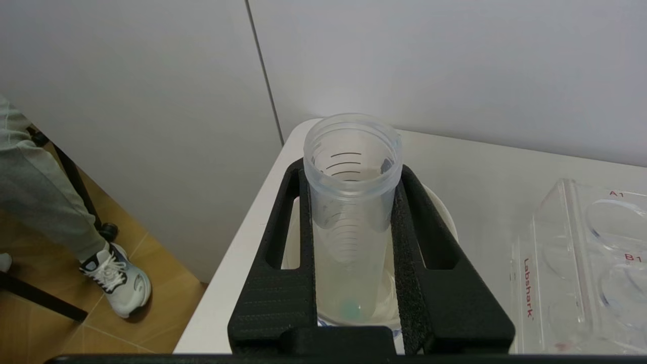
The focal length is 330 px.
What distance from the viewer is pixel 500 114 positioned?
28.0 centimetres

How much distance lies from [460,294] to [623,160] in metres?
0.314

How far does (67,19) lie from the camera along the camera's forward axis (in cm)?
34.2

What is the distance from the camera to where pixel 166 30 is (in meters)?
0.317

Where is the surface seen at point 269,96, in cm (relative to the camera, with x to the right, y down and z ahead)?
(-5.4, -8.9, 35.0)

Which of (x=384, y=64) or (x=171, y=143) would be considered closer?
(x=384, y=64)

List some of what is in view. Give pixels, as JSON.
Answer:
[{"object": "emptied clear test tube", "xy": [351, 201]}]

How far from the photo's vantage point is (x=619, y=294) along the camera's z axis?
0.504 feet

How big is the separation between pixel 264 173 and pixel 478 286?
41.5 cm

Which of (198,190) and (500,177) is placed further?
(198,190)

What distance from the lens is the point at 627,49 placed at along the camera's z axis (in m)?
0.214

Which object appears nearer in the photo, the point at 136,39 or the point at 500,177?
the point at 500,177

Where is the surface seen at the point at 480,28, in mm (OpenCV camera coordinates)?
(114, -108, 231)

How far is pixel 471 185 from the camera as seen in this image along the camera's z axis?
0.287 m

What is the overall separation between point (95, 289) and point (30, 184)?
1.600 ft

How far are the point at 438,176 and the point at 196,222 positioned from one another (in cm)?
54.9

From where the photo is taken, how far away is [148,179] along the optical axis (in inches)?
23.29

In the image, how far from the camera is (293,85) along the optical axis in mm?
328
